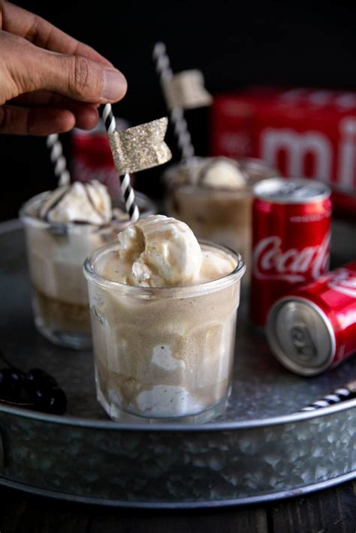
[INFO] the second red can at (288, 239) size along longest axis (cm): 10.7
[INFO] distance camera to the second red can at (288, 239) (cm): 74.7
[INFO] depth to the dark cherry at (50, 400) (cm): 63.8
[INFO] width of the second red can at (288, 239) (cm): 5.4
